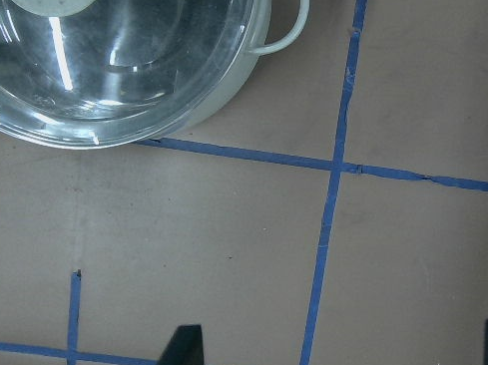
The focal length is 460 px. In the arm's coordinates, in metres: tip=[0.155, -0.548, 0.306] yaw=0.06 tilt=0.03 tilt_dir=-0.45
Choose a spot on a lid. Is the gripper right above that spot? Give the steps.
Lid: pixel (101, 75)
Spot straight below the gripper: (311, 190)
Gap right in the image ≈ -0.168 m
Gap up in the image ≈ 0.109 m
Image right, in the arm's axes = (cos(yaw), sin(yaw)) = (cos(0.06), sin(0.06)) = (0.998, 0.060)
Image up, in the arm's axes = (-sin(yaw), cos(yaw)) = (-0.060, 0.998)
Move = gap right · image right + gap up · image up = -0.168 · (0.998, 0.060) + 0.109 · (-0.060, 0.998) = (-0.174, 0.099) m
Target = tip + move = (0.155, -0.548) + (-0.174, 0.099) = (-0.019, -0.449) m
Length of the move = √((-0.174)² + 0.099²) = 0.200 m
Lined up (within 0.02 m)? 0.200 ≥ 0.02, so no
